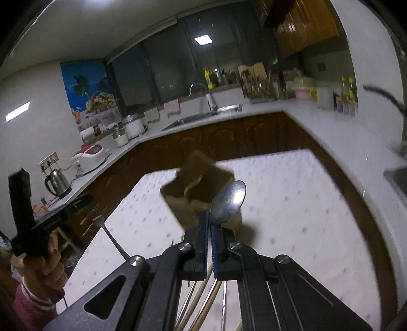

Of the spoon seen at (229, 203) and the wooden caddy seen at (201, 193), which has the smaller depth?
spoon
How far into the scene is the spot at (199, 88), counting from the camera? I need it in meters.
1.69
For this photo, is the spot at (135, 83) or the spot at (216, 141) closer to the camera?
spot at (216, 141)
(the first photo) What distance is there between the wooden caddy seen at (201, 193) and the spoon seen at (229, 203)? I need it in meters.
0.20
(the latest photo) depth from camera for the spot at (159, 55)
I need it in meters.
1.60
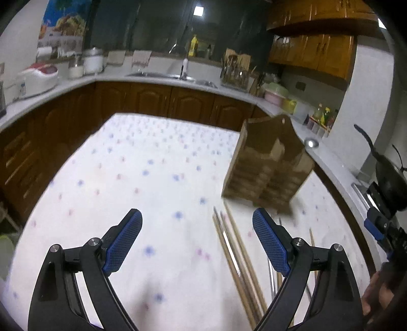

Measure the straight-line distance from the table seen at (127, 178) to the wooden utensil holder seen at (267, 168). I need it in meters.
0.26
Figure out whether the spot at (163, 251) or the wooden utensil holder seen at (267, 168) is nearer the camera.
spot at (163, 251)
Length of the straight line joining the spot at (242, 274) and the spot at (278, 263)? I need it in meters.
0.16
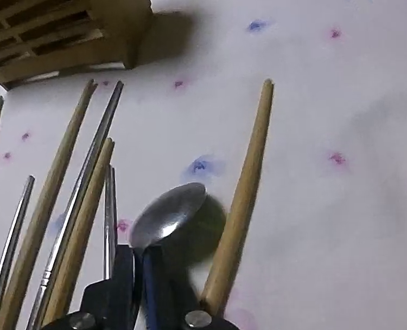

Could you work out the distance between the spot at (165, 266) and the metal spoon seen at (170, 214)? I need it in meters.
0.02
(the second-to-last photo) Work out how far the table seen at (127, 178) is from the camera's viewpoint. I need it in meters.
0.29
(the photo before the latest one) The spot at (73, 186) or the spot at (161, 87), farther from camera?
spot at (161, 87)
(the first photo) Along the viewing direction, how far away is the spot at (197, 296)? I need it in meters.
0.22
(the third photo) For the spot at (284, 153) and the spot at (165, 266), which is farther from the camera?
spot at (284, 153)
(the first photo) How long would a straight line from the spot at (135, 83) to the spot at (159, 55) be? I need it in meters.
0.57
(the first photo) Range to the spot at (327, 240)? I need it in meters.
0.22
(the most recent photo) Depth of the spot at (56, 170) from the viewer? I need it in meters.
0.17
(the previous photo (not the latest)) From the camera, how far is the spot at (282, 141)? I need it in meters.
0.27
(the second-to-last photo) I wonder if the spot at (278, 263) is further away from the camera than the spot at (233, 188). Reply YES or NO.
NO
